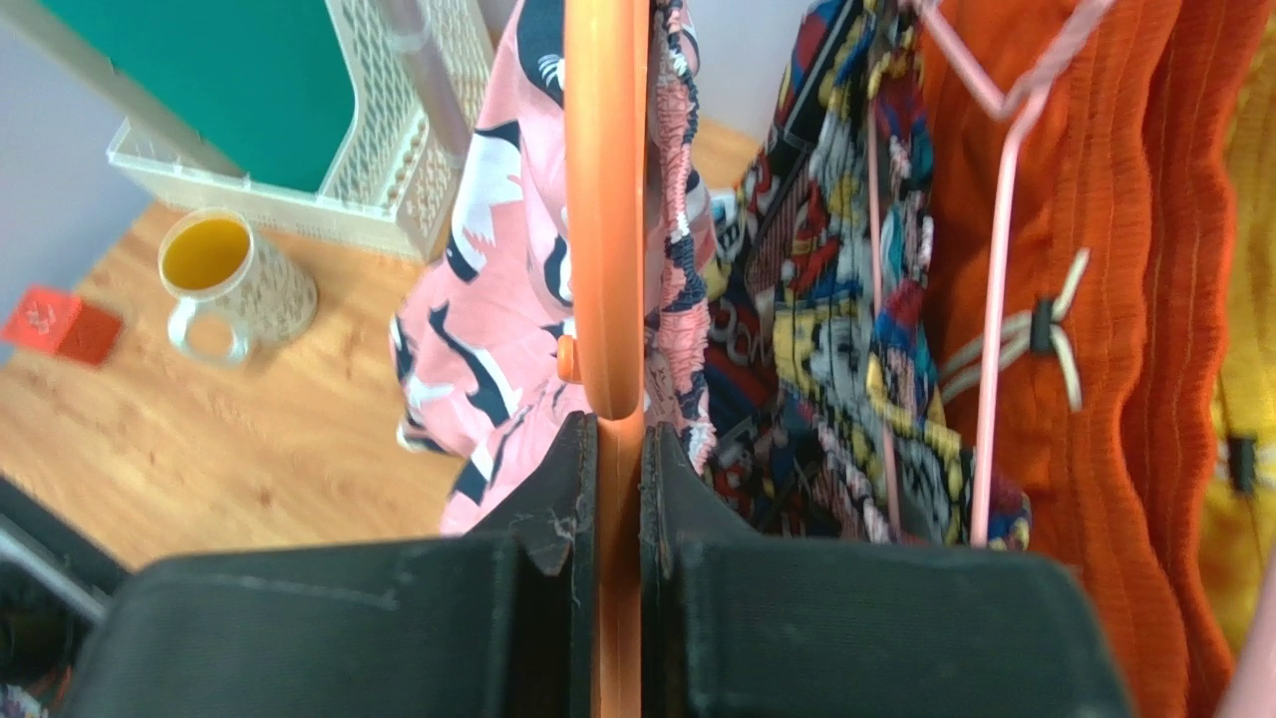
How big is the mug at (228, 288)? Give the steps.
Real size ≈ 12.4 cm
Opposite edges: (177, 347), (270, 242)
Apparent size = √((270 - 177)² + (347 - 242)²) = 140 px
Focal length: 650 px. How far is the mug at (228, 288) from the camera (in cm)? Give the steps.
Depth = focal length × real size / apparent size = 650 × 12.4 / 140 = 57.6 cm
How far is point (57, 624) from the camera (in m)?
0.565
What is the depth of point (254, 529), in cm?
60.6
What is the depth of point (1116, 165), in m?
0.225
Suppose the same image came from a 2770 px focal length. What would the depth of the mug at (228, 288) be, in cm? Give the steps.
Depth = focal length × real size / apparent size = 2770 × 12.4 / 140 = 245.3 cm
